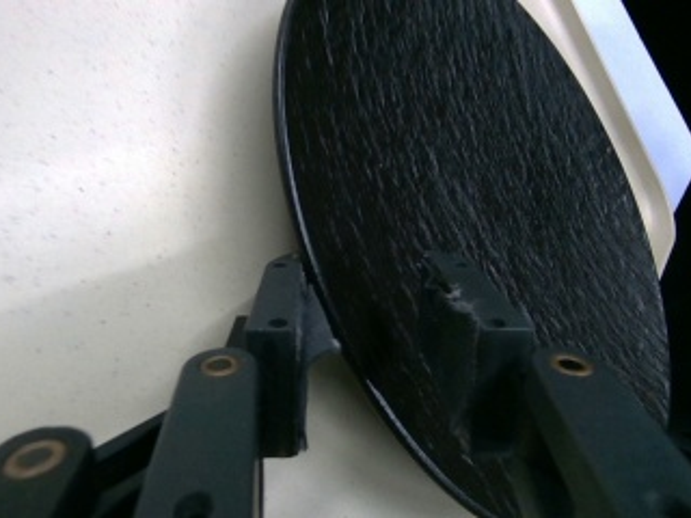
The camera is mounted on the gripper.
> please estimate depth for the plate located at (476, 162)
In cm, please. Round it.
about 19 centimetres
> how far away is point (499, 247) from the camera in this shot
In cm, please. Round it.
about 18 centimetres
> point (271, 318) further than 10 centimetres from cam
no
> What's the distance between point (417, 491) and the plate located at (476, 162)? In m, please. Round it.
about 0.12 metres
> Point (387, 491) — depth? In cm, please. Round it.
about 15 centimetres
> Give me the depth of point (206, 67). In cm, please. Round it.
about 15 centimetres
